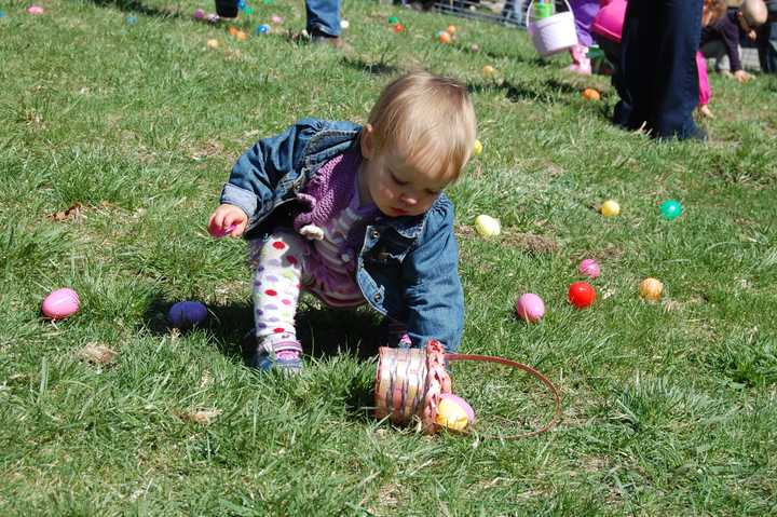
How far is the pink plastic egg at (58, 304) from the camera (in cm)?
297.7
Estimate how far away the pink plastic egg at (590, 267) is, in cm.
407.4
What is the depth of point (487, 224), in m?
4.387
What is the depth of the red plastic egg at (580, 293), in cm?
369.7
